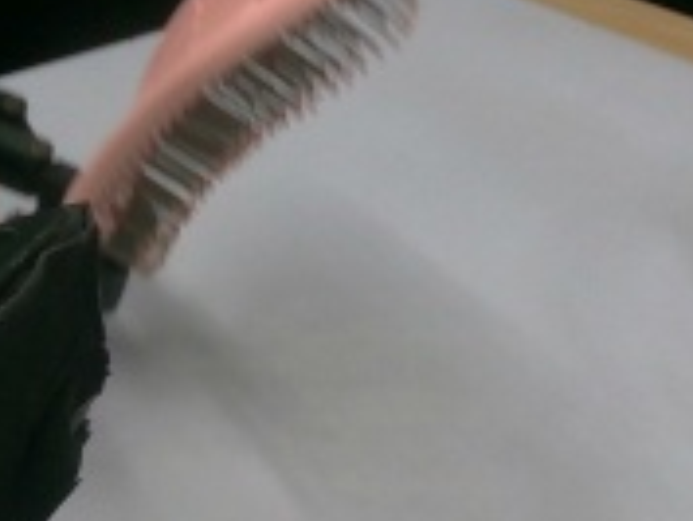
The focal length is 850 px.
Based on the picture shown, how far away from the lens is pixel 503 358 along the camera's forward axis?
1.079ft

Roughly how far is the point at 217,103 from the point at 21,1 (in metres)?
0.879

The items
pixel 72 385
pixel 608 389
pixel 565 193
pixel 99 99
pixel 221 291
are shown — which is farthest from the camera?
pixel 99 99

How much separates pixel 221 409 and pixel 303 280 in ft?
0.253

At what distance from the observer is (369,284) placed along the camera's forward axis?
36.9 cm

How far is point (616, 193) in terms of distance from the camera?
40.8cm

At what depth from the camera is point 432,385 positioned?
1.053 ft

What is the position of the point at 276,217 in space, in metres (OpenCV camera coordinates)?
(-0.034, -0.021, 0.412)

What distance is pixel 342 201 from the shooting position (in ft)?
1.377

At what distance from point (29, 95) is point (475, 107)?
27.7cm

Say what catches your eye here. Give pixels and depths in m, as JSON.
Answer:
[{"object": "hairbrush", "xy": [248, 60], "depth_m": 0.210}]

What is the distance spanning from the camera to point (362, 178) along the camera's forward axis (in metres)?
0.435

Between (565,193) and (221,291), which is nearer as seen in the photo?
(221,291)

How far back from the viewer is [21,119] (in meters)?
0.287

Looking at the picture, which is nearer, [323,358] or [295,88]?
[295,88]

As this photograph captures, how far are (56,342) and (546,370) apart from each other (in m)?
0.264

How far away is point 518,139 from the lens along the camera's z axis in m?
0.455

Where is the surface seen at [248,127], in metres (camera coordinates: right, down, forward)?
(-0.026, -0.035, 0.224)
